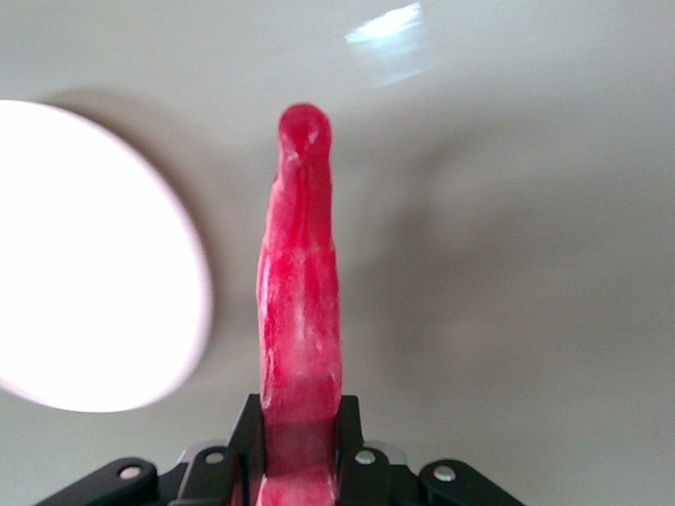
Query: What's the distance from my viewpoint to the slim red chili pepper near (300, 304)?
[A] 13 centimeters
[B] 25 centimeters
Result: A
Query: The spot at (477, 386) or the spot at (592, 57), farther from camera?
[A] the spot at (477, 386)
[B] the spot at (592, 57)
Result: A
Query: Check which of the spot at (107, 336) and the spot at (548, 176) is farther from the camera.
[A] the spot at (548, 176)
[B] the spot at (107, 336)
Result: B
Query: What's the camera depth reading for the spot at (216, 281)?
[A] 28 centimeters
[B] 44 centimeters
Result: A
